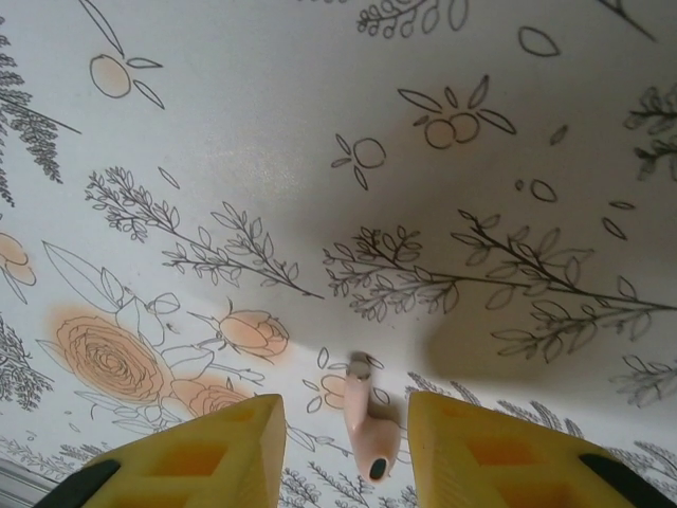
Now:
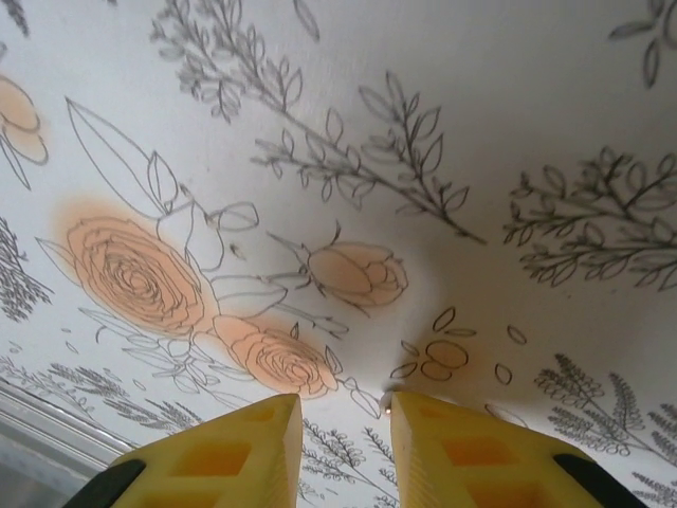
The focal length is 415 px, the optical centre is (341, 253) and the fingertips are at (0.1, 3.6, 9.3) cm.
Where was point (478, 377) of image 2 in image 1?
[366, 401]
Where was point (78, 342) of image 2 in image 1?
[78, 421]
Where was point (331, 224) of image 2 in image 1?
[225, 300]
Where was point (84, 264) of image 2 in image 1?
[72, 354]
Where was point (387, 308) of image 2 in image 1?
[283, 355]
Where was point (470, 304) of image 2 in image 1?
[334, 343]
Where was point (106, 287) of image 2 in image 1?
[90, 370]
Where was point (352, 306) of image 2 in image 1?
[259, 357]
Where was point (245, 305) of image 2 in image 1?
[190, 368]
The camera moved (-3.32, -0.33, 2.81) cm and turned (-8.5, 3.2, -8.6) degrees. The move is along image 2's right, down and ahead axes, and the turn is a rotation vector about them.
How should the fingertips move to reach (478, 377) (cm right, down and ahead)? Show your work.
In image 1: (366, 401)
Lens distortion: small
With the camera's turn undone = (366, 401) rotated by (8.5, -3.2, 8.6) degrees = (325, 335)
Shift in x = 325 - 478 = -153 px
Pixels from centre = 325 - 341 = -16 px
Depth = (focal length · move right - pixels from centre · move ahead) / shift = (415 · (-3.32) - (-16) · 2.81) / (-153) = (-1377.8 - (-44.96)) / (-153) = -1332.84 / (-153) = 8.7 cm
Right of the camera = (x - centre x) · depth / focal length = (478 - 341) · 8.7 / 415 = 2.9 cm
Down from the camera = (y - centre y) · depth / focal length = (377 - 253) · 8.7 / 415 = 2.6 cm
Offset = (right, down, depth) - fingertips = (2.9, 2.6, 8.7) - (0.1, 3.6, 9.3) = (2.8, -1.0, -0.6) cm
If I closed now, would that point be between the fingertips? maybe
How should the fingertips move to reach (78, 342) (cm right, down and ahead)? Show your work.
In image 1: (78, 421)
Lens distortion: small
With the camera's turn undone = (78, 421) rotated by (8.5, -3.2, 8.6) degrees = (38, 316)
Shift in x = 38 - 78 = -40 px
Pixels from centre = 38 - 341 = -303 px
Depth = (focal length · move right - pixels from centre · move ahead) / shift = (415 · (-3.32) - (-303) · 2.81) / (-40) = (-1377.8 - (-851.43)) / (-40) = -526.37 / (-40) = 13.2 cm
Right of the camera ≈ -8.5 cm
Down from the camera ≈ 2.9 cm
Offset = (right, down, depth) - fingertips = (-8.5, 2.9, 13.2) - (0.1, 3.6, 9.3) = (-8.6, -0.7, 3.9) cm
If I closed now, would that point be between the fingertips? no
